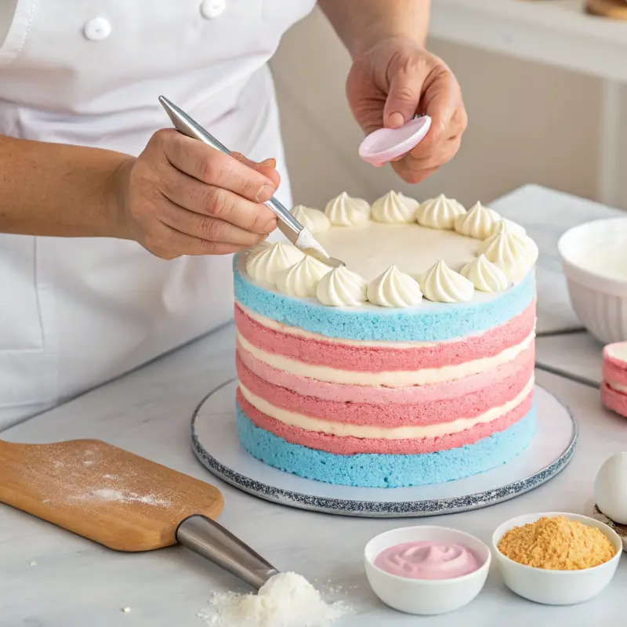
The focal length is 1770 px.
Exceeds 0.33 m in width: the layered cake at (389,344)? no
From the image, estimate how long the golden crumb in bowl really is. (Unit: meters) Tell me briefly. Somewhere around 0.072 m.
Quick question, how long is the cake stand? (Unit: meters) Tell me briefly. About 0.246 m.
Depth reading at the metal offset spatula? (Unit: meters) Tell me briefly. Depth: 1.227 m.
